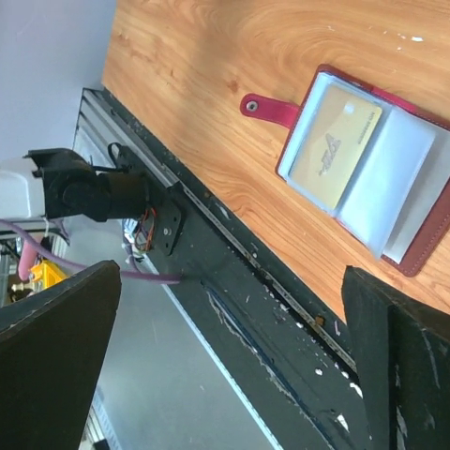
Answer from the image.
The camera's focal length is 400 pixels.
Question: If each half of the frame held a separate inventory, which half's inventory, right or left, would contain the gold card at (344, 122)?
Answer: Right.

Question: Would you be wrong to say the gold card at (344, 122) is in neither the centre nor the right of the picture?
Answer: Yes.

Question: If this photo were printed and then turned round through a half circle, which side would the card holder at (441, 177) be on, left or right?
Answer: Left.

